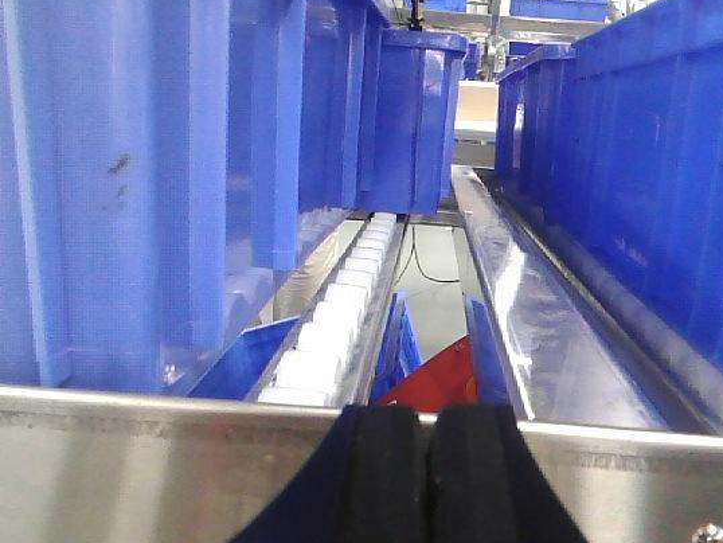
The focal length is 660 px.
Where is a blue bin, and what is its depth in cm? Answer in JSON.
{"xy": [410, 129], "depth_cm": 68.6}
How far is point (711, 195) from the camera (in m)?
0.290
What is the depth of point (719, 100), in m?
0.282
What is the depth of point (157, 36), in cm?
19.6
